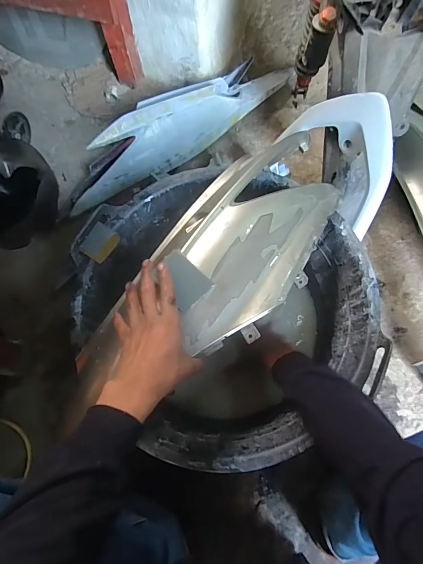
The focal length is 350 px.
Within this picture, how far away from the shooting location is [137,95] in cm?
95.8

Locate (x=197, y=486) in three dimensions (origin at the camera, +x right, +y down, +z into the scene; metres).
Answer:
(-0.030, 0.429, 0.721)

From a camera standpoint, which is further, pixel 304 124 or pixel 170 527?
pixel 304 124

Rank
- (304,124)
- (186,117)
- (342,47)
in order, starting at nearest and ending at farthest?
1. (342,47)
2. (304,124)
3. (186,117)

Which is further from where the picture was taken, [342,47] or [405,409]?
[405,409]

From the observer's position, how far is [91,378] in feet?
1.541

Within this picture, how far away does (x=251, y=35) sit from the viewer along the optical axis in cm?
103.5

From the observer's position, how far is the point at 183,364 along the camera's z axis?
1.357 feet

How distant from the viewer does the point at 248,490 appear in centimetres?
66.6

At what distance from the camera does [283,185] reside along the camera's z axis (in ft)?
1.931

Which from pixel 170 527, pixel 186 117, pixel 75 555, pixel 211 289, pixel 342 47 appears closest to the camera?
pixel 75 555

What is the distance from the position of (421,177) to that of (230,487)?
0.751m

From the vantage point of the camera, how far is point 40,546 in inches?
9.64

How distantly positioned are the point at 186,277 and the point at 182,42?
2.271 ft

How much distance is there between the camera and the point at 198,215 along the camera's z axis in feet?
1.768

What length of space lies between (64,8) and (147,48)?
0.196m

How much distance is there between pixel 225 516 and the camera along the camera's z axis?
717 mm

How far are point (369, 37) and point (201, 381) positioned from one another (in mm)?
650

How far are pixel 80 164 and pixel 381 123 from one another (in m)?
0.722

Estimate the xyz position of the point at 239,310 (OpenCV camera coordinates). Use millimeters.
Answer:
(38, 39, 463)

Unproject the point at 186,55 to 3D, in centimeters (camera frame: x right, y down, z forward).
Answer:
(-6.0, -56.0, 87.1)

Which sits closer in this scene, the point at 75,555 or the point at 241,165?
the point at 75,555

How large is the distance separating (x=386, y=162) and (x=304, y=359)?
0.384 meters
